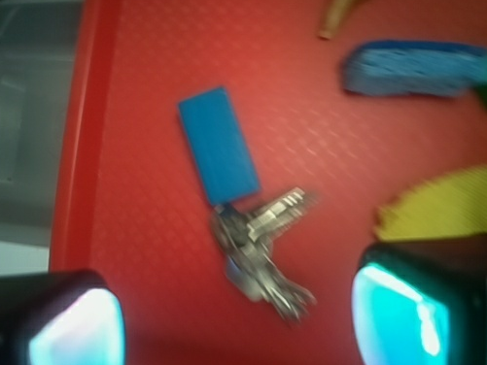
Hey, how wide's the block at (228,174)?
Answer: Width-wise, the block at (228,174) comes in at 0.029 m.
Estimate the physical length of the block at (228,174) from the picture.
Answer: Along its longest axis, the block at (228,174) measures 0.062 m.
